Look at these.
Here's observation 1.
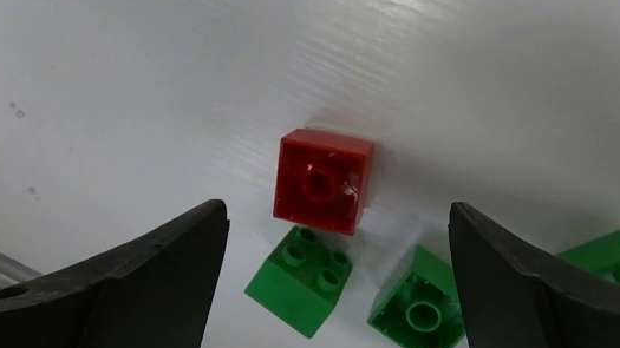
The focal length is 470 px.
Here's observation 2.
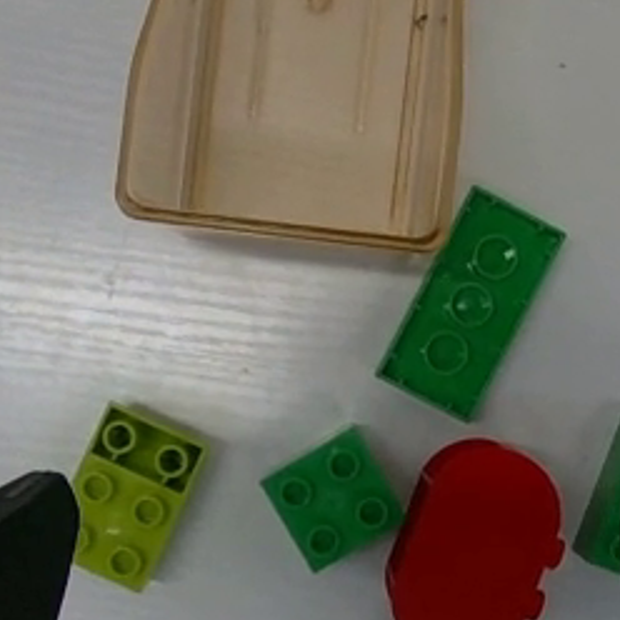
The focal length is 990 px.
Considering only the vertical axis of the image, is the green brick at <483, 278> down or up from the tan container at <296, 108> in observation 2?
down
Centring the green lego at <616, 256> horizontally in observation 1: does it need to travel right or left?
left
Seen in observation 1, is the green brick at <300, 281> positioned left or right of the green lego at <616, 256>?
left
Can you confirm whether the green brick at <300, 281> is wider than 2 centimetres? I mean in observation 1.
yes
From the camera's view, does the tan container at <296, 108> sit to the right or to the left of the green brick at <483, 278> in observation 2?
left
